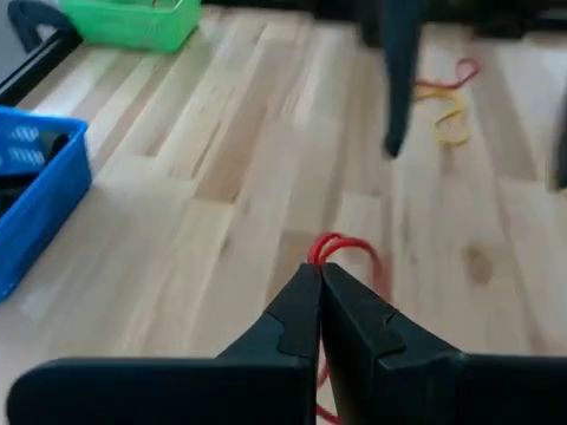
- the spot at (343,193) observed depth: 13.1 inches.
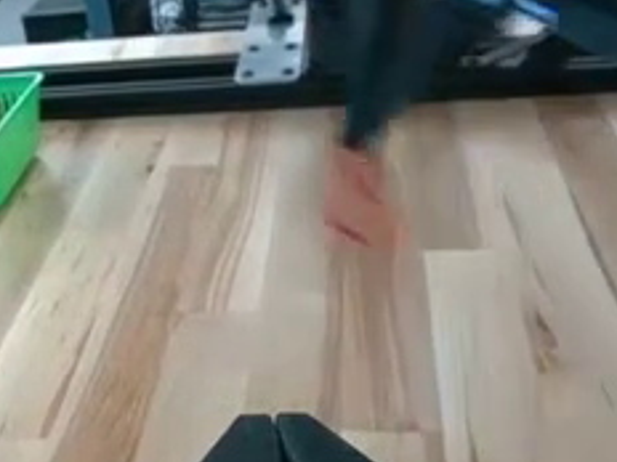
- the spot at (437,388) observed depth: 15.6 inches.
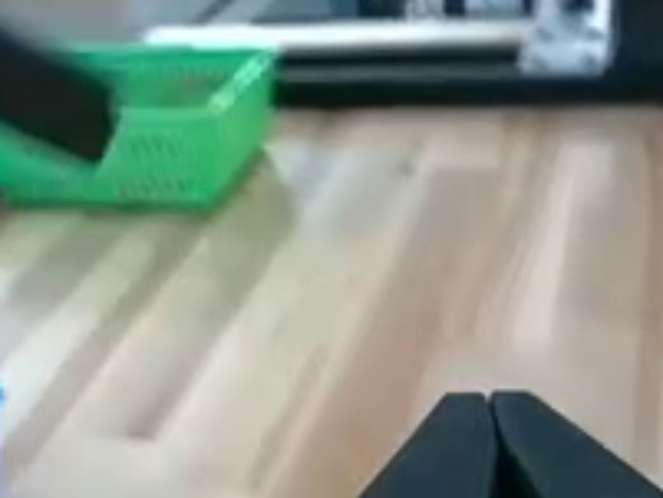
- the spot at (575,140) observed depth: 23.3 inches.
